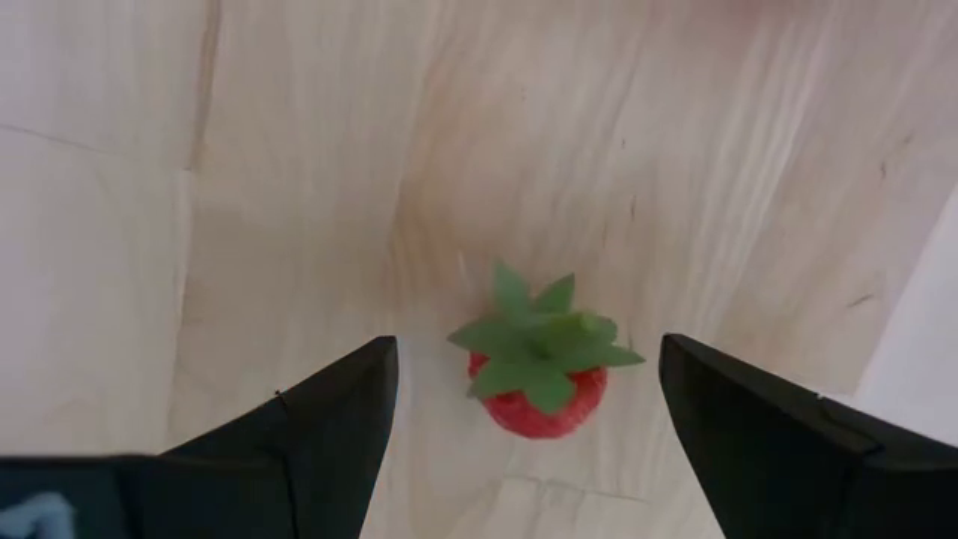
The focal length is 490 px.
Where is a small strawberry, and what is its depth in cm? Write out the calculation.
Pixel: (541, 346)
Edges: (497, 310), (594, 408)
Apparent span = √((594 - 497)² + (408 - 310)²) = 138 px
Actual span ≈ 3.5 cm
Distance = focal length × actual span / apparent span = 490 × 3.5 / 138 = 12.4 cm
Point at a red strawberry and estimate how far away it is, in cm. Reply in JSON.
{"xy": [517, 416], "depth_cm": 11.7}
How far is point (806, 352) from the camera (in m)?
0.140
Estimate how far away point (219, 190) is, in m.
0.116
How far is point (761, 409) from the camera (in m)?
0.072
